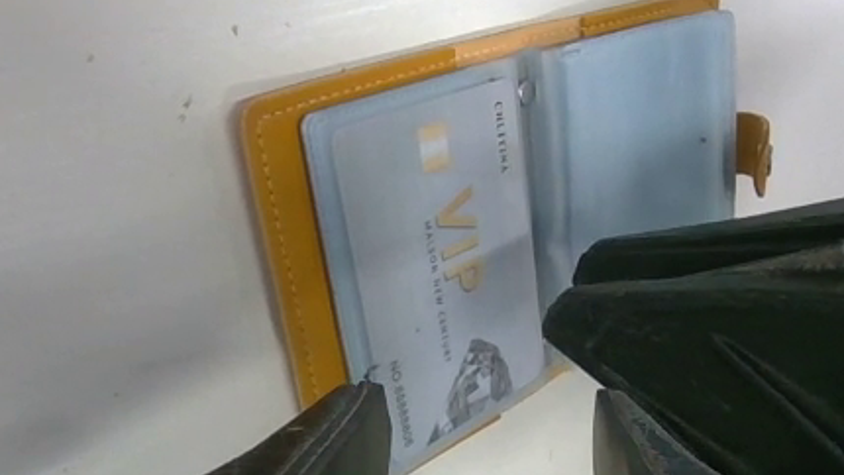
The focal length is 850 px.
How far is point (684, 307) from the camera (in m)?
0.172
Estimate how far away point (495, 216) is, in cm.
22.1
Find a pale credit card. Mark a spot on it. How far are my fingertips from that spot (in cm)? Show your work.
Where the fingertips would meet: pixel (486, 403), depth ≈ 14.9 cm
Pale credit card: pixel (430, 159), depth ≈ 20.3 cm
Ahead = object depth - fingertip depth = 20.3 - 14.9 = 5.4 cm
Right of the fingertips ≈ -1.5 cm
Down from the fingertips ≈ -5.2 cm
Distance = √(ahead² + right² + down²) = √(5.4² + (-1.5)² + (-5.2)²) = 7.6 cm
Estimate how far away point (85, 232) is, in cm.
15.6
